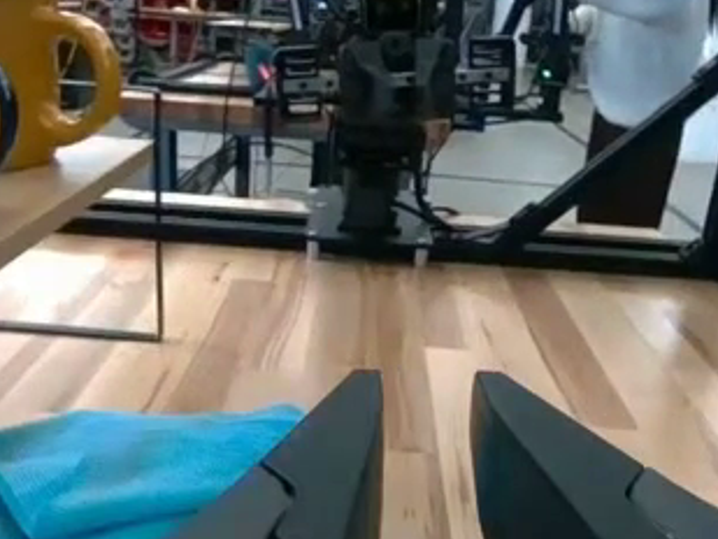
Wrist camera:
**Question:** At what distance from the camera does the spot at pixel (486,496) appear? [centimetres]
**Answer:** Estimated at 9.3 cm.

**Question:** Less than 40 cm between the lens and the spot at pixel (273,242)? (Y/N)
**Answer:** N

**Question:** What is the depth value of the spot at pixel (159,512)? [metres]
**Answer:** That's 0.303 m.

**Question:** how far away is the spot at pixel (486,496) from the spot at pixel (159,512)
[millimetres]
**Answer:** 241 mm

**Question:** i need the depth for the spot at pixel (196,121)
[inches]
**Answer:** The depth is 68.9 in.

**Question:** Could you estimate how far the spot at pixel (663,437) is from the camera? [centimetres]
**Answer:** That's 47.5 cm.

